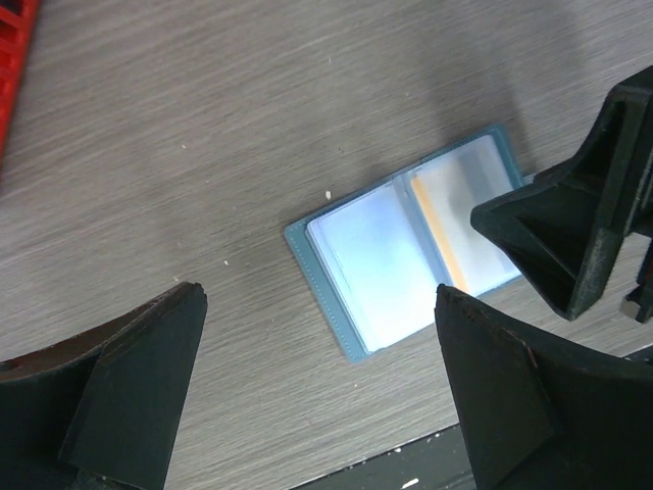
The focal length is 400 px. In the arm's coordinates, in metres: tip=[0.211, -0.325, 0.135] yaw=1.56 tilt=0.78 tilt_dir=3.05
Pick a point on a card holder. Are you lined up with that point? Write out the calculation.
Card holder: pixel (374, 252)
Spot straight below the gripper: (304, 258)
Offset right in the picture ~ 0.044 m
Offset up in the picture ~ 0.004 m
Picture right, in the arm's axes = (cos(yaw), sin(yaw)) = (cos(1.56), sin(1.56)) = (0.011, 1.000)
Picture up, in the arm's axes = (-sin(yaw), cos(yaw)) = (-1.000, 0.011)
Move = offset right * picture right + offset up * picture up = 0.044 * (0.011, 1.000) + 0.004 * (-1.000, 0.011) = (-0.004, 0.044) m
Goal = tip + move = (0.211, -0.325) + (-0.004, 0.044) = (0.207, -0.281) m
Distance to move = sqrt((-0.004)**2 + 0.044**2) = 0.044 m
Lined up (within 0.02 m)? 0.044 >= 0.02, so no
